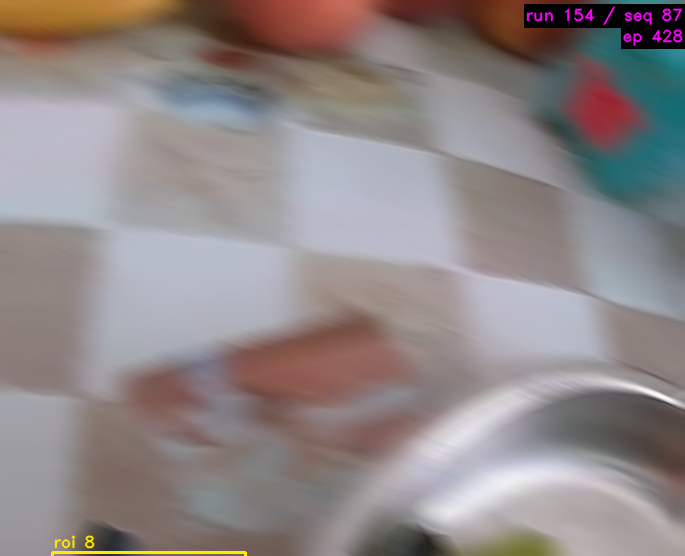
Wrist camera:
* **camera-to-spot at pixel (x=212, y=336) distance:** 196 mm
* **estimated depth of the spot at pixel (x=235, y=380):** 190 mm
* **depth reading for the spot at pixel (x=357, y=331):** 212 mm
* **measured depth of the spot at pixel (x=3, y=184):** 202 mm
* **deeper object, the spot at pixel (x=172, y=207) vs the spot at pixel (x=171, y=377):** The spot at pixel (x=172, y=207)
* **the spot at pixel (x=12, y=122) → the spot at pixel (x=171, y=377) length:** 130 mm
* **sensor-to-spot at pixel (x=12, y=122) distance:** 218 mm
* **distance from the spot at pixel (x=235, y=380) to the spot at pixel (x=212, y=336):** 17 mm
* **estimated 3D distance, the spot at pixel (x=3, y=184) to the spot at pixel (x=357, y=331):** 143 mm
